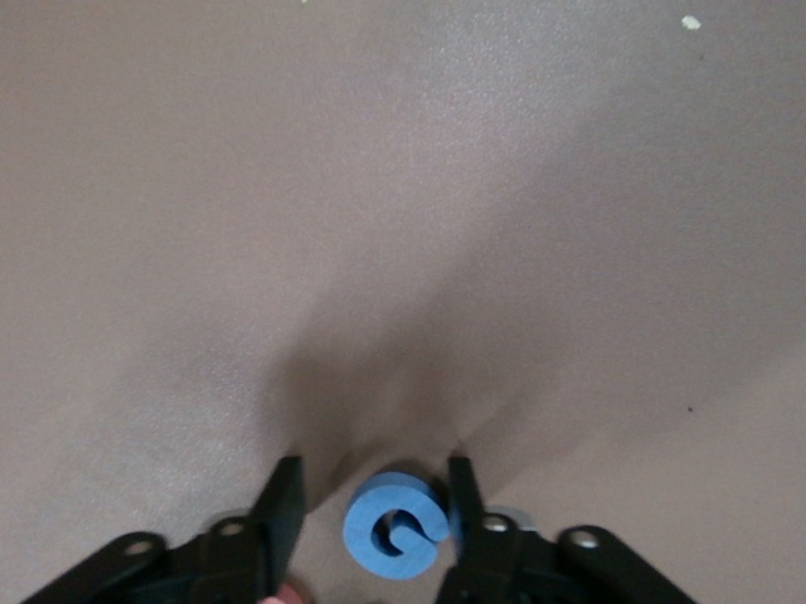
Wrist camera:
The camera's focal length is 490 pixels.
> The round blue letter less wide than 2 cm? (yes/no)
No
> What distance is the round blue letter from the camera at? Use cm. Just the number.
15.0
